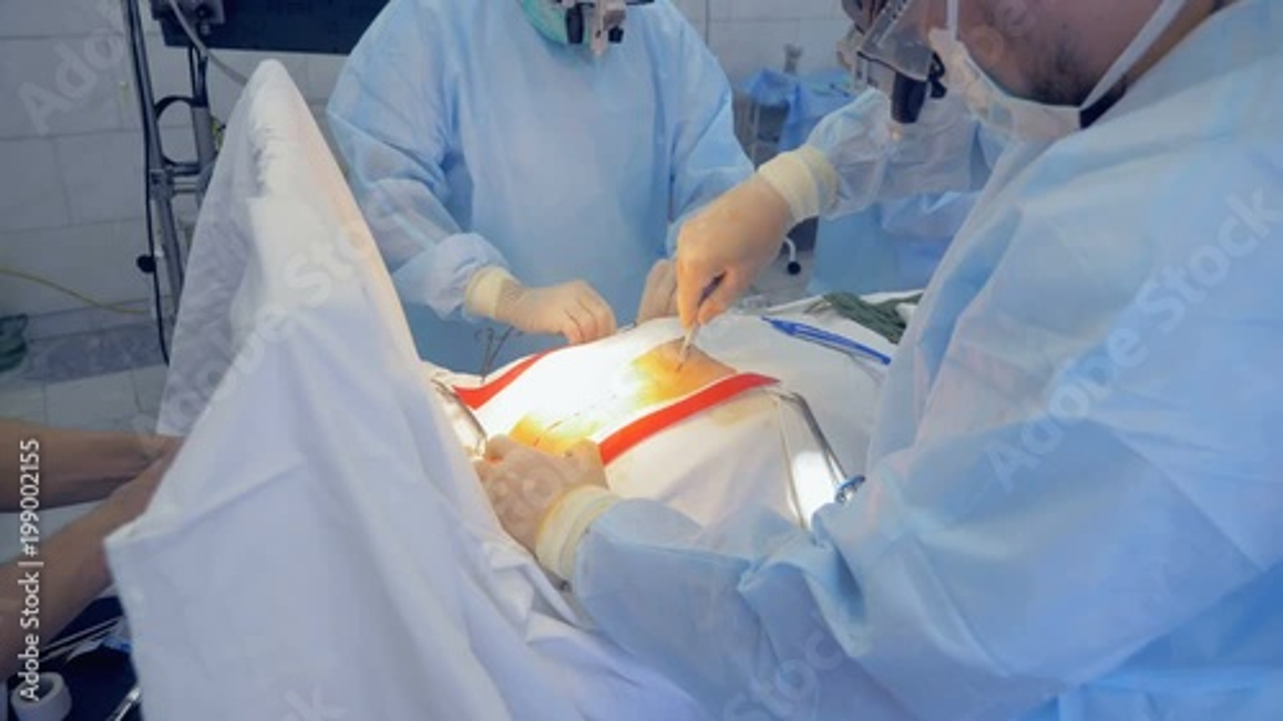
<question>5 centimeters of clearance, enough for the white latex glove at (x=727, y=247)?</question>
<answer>No</answer>
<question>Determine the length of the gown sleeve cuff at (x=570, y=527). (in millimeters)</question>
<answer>Around 72 millimeters</answer>
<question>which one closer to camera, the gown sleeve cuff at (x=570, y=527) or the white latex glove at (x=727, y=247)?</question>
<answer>The gown sleeve cuff</answer>
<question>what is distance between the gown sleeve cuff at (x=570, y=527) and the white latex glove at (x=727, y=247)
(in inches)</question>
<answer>Around 15.6 inches</answer>
